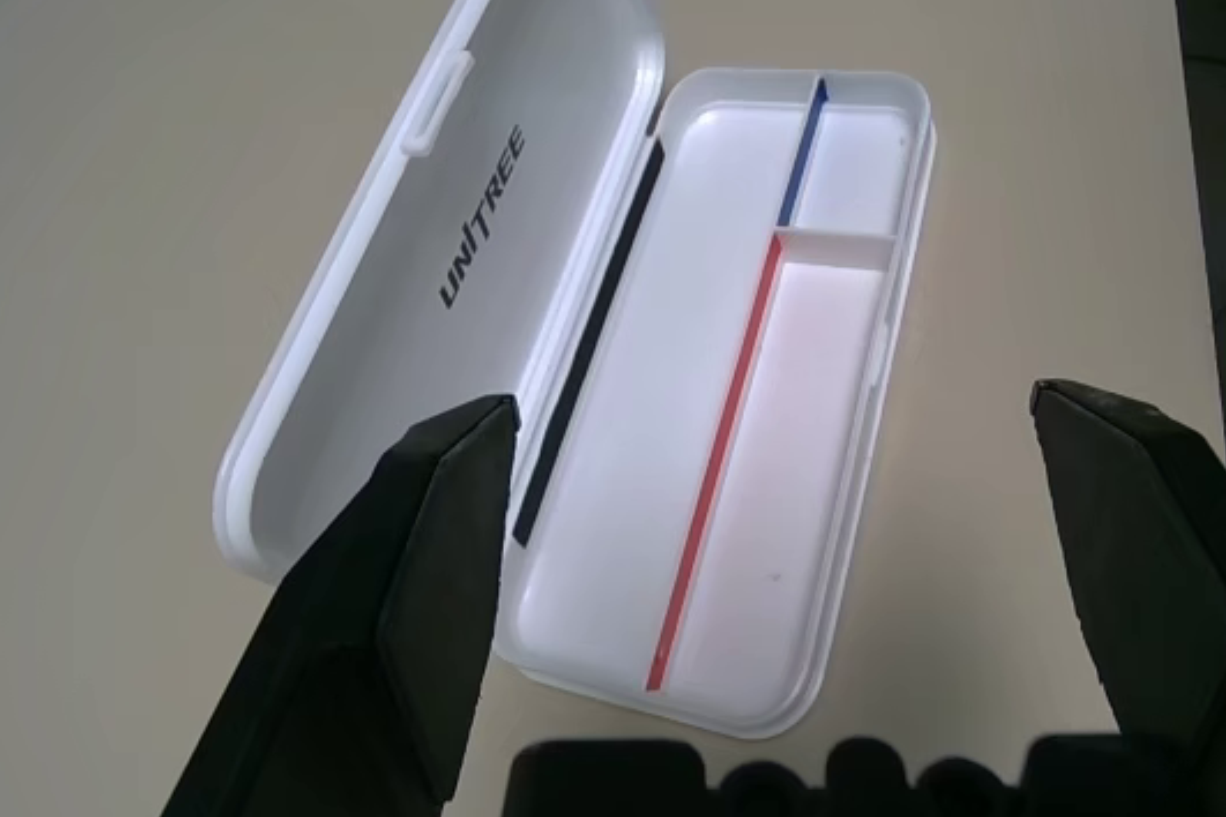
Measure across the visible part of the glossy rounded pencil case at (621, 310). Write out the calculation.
Actual size ≈ 14.0 cm
Edge pixels: (363, 181), (875, 437)
Size in pixels = √((875 − 363)² + (437 − 181)²) = 572 px
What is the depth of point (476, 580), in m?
0.11
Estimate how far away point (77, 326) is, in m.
0.32
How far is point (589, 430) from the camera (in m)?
0.26
